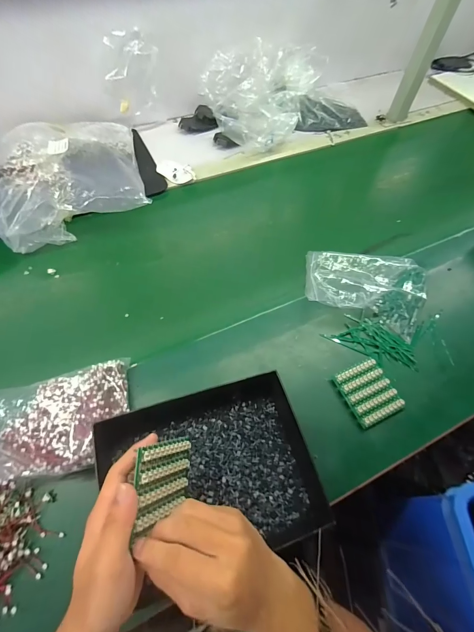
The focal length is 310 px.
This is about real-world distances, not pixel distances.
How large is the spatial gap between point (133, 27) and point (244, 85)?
27.6 centimetres

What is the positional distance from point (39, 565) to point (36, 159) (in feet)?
2.42

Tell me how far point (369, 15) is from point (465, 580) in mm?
1381

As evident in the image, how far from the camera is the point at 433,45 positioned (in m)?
0.76

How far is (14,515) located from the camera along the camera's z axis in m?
0.38

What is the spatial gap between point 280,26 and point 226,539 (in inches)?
45.97

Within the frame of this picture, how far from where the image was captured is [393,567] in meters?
0.65

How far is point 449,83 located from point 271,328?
115.5cm

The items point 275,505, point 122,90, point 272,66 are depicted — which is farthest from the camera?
point 272,66

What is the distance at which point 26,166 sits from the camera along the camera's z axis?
0.68 meters

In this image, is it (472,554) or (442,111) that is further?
(442,111)

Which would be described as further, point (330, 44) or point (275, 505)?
point (330, 44)

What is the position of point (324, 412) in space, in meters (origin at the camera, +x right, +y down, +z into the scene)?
(0.136, 0.149, 0.473)

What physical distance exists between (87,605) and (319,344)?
0.43 metres

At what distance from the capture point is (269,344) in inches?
20.66

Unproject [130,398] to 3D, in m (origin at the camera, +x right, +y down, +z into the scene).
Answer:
(-0.161, 0.125, 0.467)

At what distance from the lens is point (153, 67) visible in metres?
0.75

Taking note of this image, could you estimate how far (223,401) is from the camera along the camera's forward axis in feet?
1.42

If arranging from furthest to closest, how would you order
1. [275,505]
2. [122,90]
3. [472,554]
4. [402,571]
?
[122,90]
[402,571]
[472,554]
[275,505]

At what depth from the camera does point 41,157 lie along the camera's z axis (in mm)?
676

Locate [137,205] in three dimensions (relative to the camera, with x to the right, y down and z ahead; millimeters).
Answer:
(-193, -214, 601)

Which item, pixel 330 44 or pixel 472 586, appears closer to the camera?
pixel 472 586

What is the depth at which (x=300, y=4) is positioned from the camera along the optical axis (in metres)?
0.84
